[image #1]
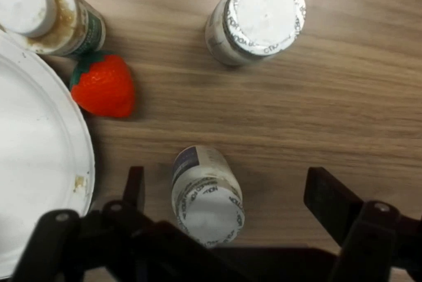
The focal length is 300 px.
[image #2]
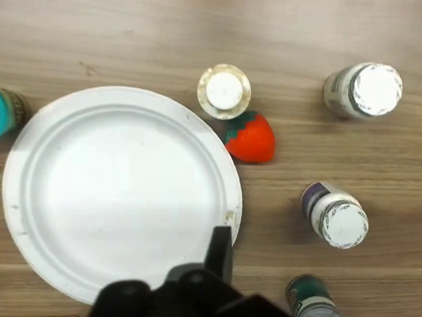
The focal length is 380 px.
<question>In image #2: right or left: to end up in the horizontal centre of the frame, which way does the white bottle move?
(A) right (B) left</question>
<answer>B</answer>
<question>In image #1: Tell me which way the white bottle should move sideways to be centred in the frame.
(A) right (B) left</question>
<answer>A</answer>
